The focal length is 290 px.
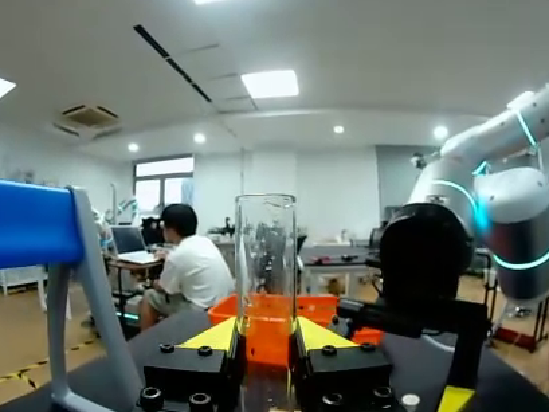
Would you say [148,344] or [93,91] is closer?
[148,344]

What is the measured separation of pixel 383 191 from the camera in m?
5.20

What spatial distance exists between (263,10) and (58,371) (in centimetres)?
242.4

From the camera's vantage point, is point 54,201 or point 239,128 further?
point 239,128

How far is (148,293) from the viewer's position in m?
1.63

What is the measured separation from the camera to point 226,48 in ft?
7.88

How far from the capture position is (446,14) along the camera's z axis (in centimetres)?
165.2

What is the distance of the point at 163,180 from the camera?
563.2 cm

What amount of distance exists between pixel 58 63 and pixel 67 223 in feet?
10.11

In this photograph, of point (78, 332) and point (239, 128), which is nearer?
point (78, 332)

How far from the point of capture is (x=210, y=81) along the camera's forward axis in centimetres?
299.5

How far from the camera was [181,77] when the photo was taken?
9.292 ft

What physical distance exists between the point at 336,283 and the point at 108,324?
383.2 centimetres

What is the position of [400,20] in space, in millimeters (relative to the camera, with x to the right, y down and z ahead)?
(1085, -1585, 1885)

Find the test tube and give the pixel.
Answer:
(267,306)

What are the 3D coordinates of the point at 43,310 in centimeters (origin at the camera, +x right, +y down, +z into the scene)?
(-259.0, 116.3, 226.3)

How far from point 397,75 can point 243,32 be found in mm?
1826

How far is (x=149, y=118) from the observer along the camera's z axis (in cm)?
390.4
